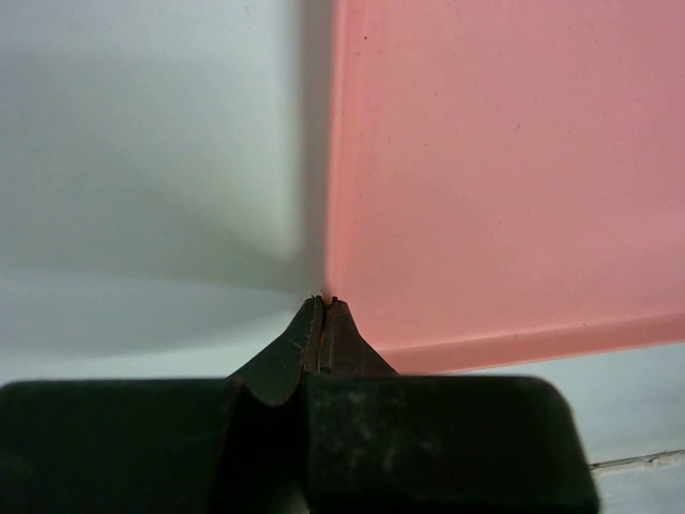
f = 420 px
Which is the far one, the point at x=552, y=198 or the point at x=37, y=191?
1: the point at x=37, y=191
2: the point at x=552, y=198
2
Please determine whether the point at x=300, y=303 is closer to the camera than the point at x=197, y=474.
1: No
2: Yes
1
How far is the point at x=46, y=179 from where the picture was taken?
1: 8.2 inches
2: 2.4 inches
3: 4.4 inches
3
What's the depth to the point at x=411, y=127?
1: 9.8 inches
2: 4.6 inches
2
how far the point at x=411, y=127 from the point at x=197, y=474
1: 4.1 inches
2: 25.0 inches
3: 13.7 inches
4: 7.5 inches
1
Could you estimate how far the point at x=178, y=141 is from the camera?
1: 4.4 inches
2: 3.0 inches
1
